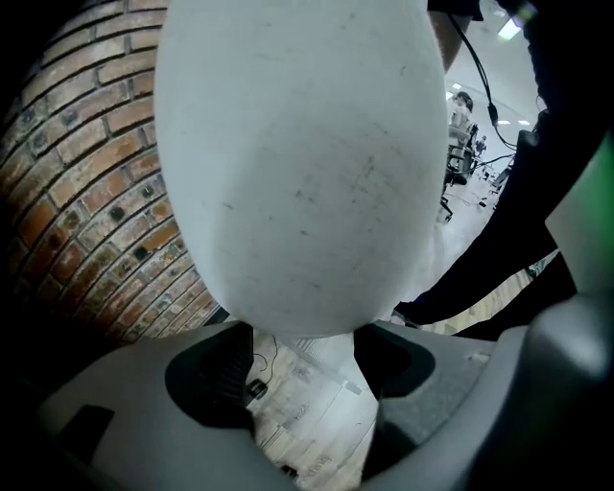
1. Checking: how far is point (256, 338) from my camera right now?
561mm, roughly.
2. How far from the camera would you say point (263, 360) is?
About 500mm from the camera.
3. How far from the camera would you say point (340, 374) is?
Close to 233mm.
